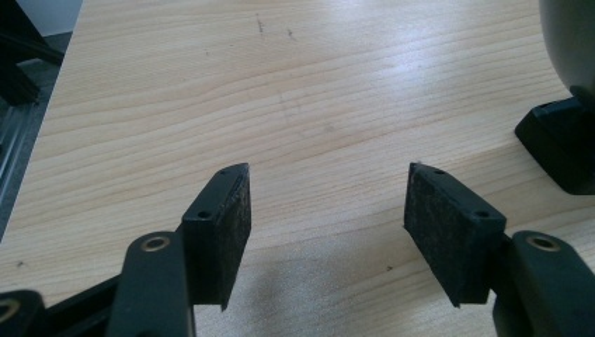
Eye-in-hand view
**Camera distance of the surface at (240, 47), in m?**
0.225 m

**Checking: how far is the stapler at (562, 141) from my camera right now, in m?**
0.138 m

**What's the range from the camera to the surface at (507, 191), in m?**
0.143 m

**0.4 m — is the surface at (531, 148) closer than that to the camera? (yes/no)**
yes

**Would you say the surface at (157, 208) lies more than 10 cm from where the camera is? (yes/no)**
yes

